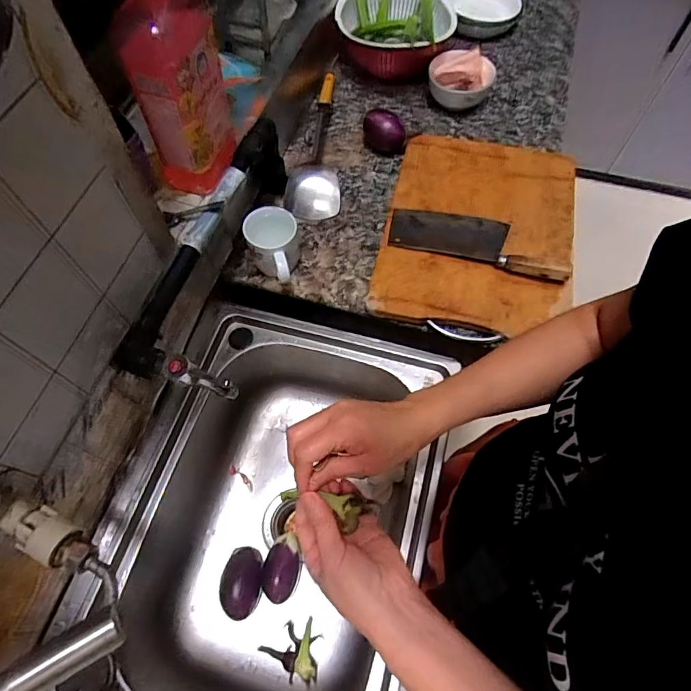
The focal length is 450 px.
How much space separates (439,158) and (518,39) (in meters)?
0.440

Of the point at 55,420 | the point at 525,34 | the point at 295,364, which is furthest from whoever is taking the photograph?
the point at 525,34

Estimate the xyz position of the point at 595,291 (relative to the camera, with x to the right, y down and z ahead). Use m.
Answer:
(1.036, -0.225, 1.859)

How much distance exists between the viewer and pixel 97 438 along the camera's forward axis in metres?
0.515

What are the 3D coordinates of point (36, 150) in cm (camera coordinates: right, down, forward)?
(-25.0, -15.7, 36.2)

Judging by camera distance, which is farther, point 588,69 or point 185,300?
point 588,69

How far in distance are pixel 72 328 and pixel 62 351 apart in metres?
0.023

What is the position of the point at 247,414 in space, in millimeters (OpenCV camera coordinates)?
(-187, 131, 853)

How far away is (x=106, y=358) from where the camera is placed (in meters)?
0.493

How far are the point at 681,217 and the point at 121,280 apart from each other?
196.1 centimetres

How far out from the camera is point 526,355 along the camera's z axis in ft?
1.279

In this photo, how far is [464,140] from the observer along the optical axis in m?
0.810

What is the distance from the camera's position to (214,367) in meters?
0.646

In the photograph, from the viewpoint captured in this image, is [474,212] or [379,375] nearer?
[379,375]

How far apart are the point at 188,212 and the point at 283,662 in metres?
0.636

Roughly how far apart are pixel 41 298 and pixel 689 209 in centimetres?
203.5

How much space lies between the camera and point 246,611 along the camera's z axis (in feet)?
2.101

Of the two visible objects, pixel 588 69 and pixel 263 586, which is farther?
pixel 588 69

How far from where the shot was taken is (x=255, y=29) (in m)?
0.722

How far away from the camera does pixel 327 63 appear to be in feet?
2.849

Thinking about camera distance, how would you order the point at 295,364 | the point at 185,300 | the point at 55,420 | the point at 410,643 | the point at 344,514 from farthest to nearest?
the point at 295,364 → the point at 185,300 → the point at 55,420 → the point at 344,514 → the point at 410,643

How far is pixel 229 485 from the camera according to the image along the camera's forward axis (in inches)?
29.29

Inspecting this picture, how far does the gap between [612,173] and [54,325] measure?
1873 mm
